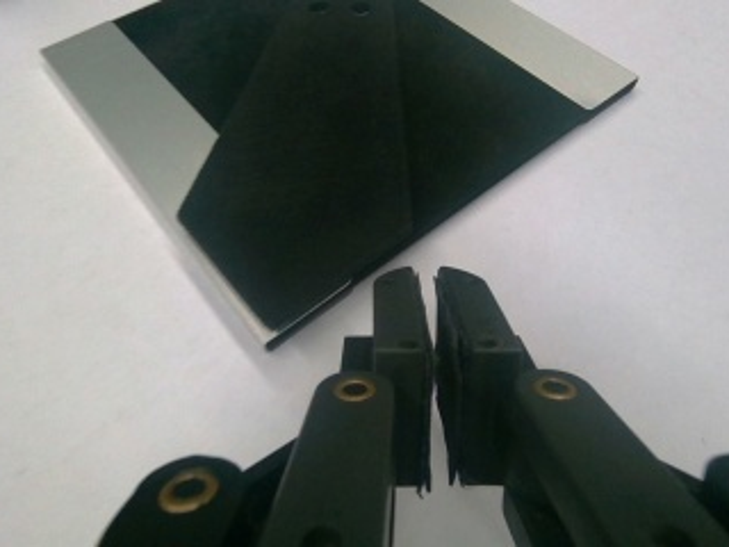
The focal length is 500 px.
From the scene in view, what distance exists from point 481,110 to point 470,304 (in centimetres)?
10.5

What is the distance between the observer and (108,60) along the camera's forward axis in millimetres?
195

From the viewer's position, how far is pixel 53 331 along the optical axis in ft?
0.446

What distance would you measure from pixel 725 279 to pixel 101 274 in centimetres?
17.8

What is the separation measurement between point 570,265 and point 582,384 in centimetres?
8.0

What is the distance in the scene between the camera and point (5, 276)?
0.479 ft

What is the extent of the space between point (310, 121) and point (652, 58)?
0.437 feet

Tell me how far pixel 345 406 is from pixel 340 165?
10.6 cm

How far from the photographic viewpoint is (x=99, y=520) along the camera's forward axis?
11.1cm

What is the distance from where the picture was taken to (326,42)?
189 mm

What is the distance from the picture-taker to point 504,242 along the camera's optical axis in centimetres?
14.5

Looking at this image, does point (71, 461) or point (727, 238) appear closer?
point (71, 461)

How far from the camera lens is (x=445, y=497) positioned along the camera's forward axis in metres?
0.110

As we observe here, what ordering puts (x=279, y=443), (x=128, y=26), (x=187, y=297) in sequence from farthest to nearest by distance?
(x=128, y=26) > (x=187, y=297) > (x=279, y=443)

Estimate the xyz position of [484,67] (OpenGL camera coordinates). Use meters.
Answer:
(0.044, 0.077, -0.182)

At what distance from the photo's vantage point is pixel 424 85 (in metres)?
0.176

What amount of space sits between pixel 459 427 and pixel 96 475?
8.9cm

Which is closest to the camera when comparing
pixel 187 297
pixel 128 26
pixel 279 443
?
pixel 279 443

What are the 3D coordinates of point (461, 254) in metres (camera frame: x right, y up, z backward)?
(0.028, 0.006, -0.143)

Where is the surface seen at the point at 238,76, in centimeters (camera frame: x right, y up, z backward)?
(-4.7, 7.3, -18.4)

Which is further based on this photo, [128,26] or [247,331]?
[128,26]

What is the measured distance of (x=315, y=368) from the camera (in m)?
0.128
